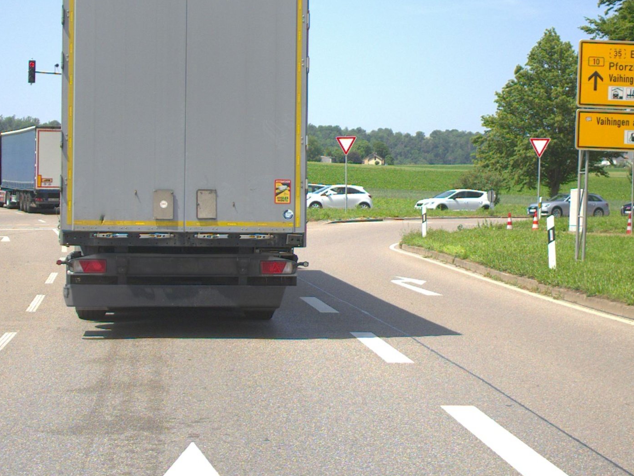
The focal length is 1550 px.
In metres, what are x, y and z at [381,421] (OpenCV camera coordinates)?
(0.44, 1.24, 10.60)

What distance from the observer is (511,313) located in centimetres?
2042

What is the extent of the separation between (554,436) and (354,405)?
5.79 ft

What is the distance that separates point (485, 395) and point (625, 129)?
1807 centimetres

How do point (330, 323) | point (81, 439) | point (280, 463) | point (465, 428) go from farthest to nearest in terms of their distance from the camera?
point (330, 323), point (465, 428), point (81, 439), point (280, 463)

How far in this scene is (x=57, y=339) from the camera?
15.8 meters

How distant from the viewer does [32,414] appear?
10798mm

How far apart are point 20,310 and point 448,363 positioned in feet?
23.1

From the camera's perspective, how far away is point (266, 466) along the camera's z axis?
8.88 meters

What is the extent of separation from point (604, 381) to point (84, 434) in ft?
16.3

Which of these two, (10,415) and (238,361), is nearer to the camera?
(10,415)

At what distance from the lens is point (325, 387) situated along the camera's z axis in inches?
493

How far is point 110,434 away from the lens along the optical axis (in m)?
9.90

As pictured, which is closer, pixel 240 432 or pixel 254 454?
pixel 254 454

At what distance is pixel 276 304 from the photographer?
15842mm

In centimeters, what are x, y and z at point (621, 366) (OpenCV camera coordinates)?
(279, 117, 1434)

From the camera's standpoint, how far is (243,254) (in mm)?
18350

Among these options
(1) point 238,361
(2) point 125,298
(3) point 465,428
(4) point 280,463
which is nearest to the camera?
(4) point 280,463

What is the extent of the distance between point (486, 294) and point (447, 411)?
43.9 ft

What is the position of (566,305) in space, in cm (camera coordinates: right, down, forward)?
(359, 97, 2239)

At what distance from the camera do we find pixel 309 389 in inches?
482

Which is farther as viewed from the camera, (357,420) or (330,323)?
(330,323)

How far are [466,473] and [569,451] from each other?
113 cm
